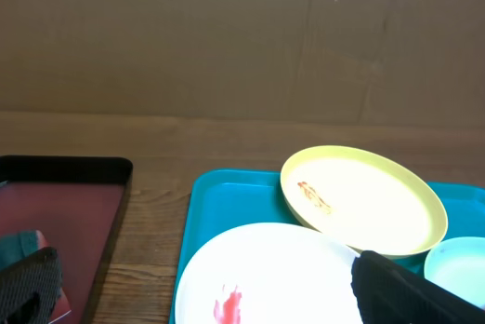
Question: Should the gripper go up or down in the onboard camera view so it's aimed squarely at the white plate at column 274, row 264?
Answer: down

Question: How far ahead along the tool axis is the white plate at column 274, row 264 from the TCP (inches)?
Answer: approx. 5.8in

Question: How far the fingers are from the tray at column 237, row 196 (inches)?
Answer: approx. 11.9in

Question: gap between jaw tips and the yellow-green plate at column 357, row 197 (inches)?
Answer: approx. 13.8in

